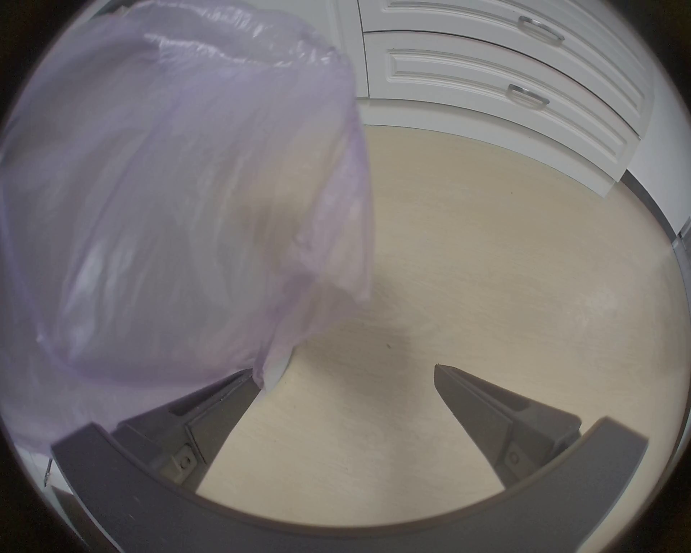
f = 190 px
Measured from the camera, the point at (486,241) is 9 in away.
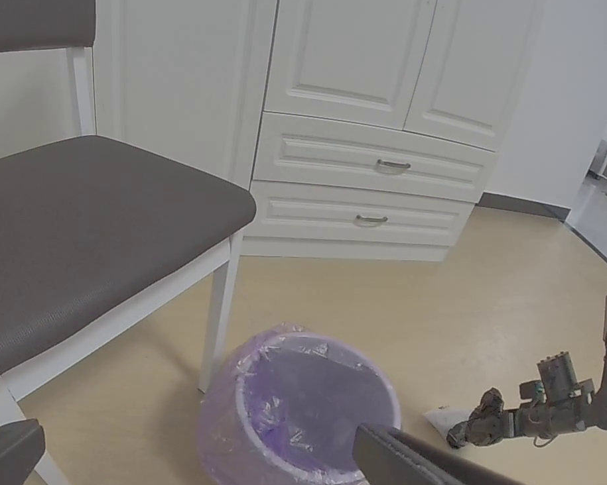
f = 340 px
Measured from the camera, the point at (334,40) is 30 in away.
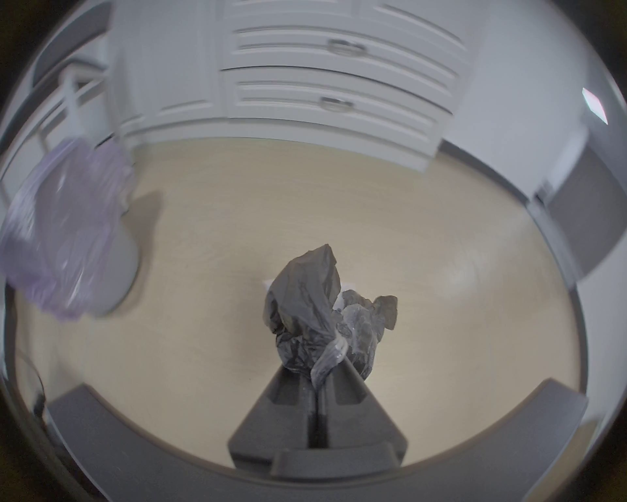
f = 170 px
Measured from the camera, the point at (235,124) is 21 in away.
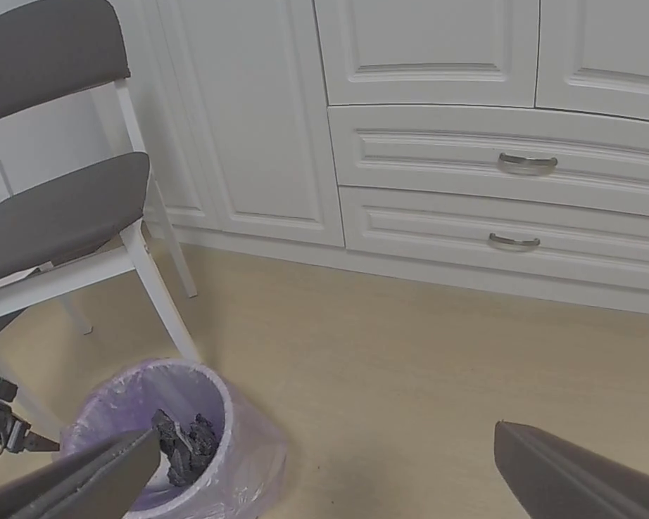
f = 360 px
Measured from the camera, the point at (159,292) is 21 in away.
